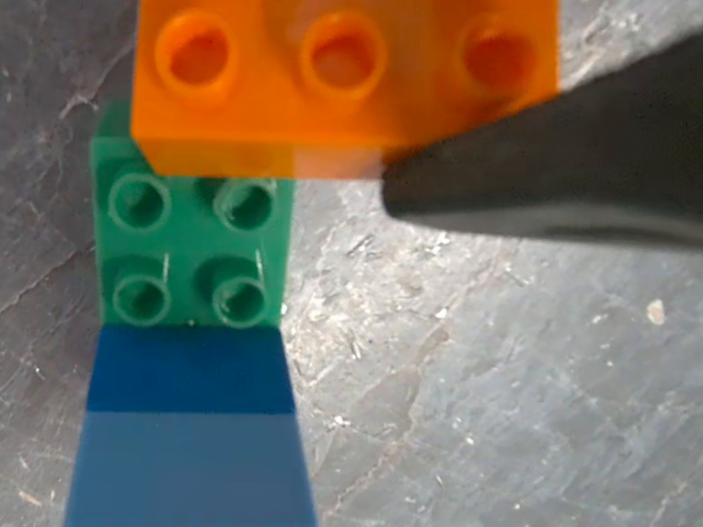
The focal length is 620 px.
<question>Please tell me the depth of the green brick seen at (194, 252) as seen from the camera. In mm, please.</question>
<answer>96</answer>
<question>Determine whether point (663, 336) or point (121, 219) is closer to the camera.</question>
<answer>point (121, 219)</answer>
<question>Report the depth value at point (214, 437). In mm, please.</question>
<answer>84</answer>
<question>In terms of distance from the camera, does the part-built heart seen at (186, 474) exceed point (260, 265)? (yes/no)</question>
<answer>no</answer>
